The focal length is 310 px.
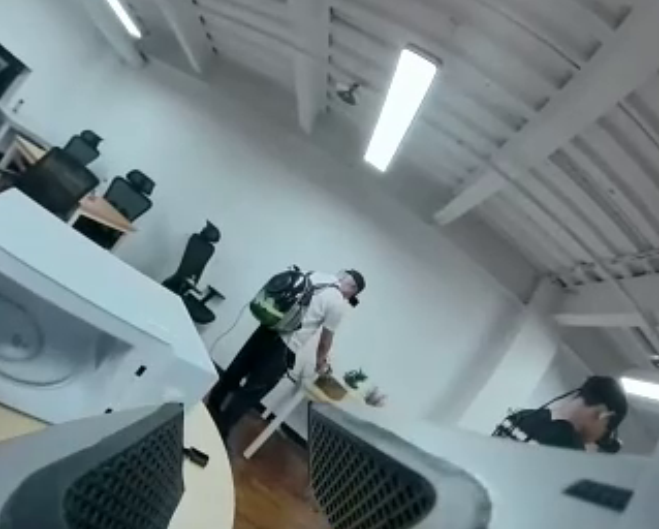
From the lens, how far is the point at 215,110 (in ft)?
10.964

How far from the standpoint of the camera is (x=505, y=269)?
3.422 meters

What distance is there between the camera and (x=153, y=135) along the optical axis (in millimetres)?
3241

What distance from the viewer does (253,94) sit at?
3.394 m

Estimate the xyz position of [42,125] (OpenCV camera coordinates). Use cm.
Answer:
(-377.4, -194.3, 285.9)

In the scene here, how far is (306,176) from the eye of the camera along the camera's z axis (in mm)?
3353

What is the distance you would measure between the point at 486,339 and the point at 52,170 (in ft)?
13.859

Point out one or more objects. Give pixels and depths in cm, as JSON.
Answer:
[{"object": "turntable plate", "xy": [13, 333], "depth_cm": 39.0}]

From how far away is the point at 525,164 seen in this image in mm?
2041

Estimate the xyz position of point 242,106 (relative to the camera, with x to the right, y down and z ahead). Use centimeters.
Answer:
(-96.2, -189.7, 337.1)

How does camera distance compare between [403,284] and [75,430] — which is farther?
[403,284]

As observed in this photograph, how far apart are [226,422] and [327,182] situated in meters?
2.524

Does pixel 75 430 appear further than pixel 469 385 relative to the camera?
No

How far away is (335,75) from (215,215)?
6.262ft

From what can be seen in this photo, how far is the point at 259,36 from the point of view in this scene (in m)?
2.716

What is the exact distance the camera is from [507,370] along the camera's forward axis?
10.124 ft

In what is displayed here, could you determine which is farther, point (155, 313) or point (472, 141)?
point (472, 141)

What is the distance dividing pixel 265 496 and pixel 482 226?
327.3 cm
